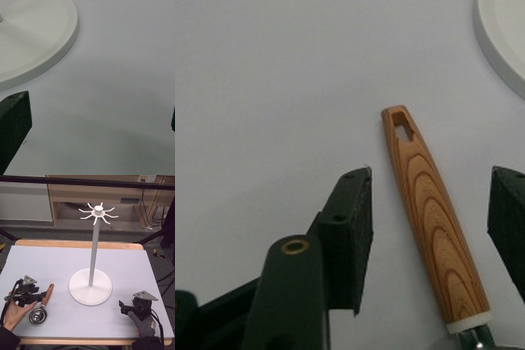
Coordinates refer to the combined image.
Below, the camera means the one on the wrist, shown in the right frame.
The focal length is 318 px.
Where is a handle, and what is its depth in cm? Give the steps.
Position in the image: (432, 212)
Opposite edges: (394, 107), (471, 328)
Size in pixels = sqrt((471 - 394)^2 + (328 - 107)^2) = 234 px
Physical size ≈ 11.7 cm
Distance from the camera = focal length * physical size / size in pixels = 318 * 11.7 / 234 = 15.9 cm
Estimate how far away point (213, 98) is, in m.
0.194
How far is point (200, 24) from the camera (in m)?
0.222
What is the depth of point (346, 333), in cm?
14.0
